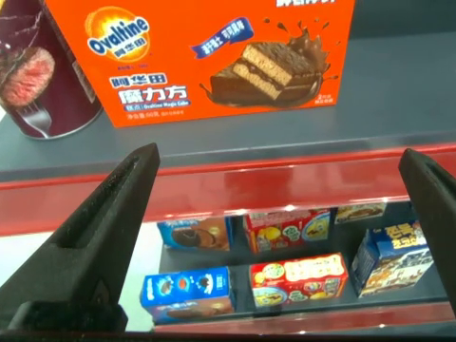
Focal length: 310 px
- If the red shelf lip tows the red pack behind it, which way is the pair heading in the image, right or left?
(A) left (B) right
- A
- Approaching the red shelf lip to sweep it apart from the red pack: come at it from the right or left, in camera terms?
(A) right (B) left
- A
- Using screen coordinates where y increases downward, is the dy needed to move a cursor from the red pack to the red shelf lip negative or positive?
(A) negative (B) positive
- A
